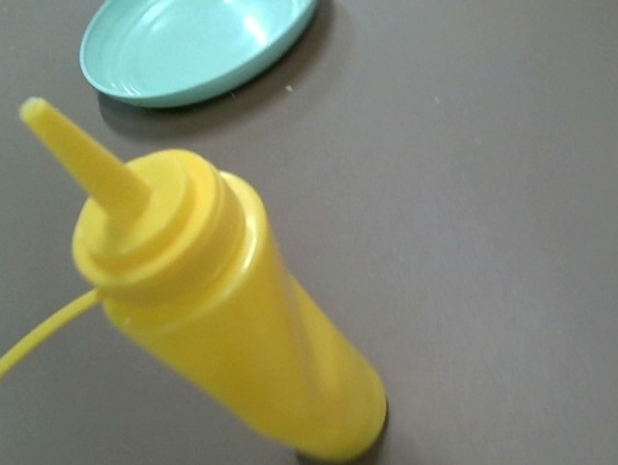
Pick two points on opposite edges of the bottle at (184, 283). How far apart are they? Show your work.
Physical size ≈ 4.2 cm
Edge pixels: (118, 328), (269, 227)
Apparent size = √((269 - 118)² + (328 - 227)²) = 182 px
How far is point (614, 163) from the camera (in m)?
0.268
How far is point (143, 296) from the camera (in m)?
0.112
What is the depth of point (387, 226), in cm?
28.4
